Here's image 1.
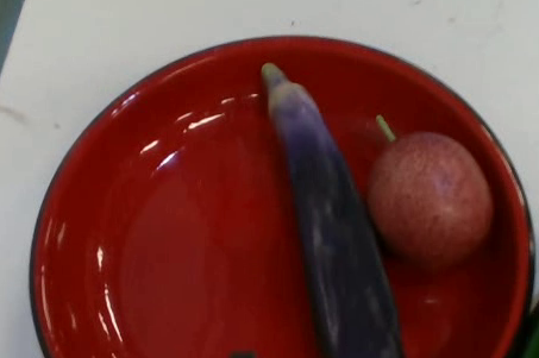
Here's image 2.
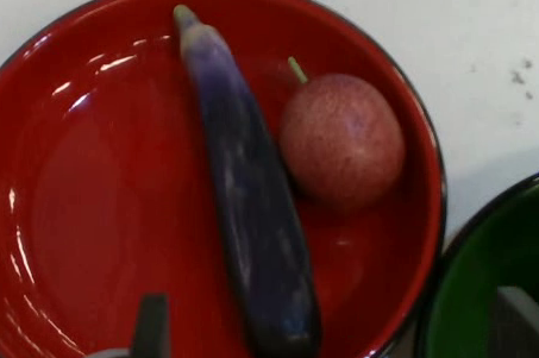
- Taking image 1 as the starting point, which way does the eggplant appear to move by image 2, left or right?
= left
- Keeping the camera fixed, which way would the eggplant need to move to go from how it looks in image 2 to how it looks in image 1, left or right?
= right
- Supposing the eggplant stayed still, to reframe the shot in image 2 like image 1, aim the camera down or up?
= up
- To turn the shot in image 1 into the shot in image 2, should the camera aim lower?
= yes
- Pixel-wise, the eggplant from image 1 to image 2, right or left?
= left
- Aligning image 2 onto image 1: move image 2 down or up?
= down
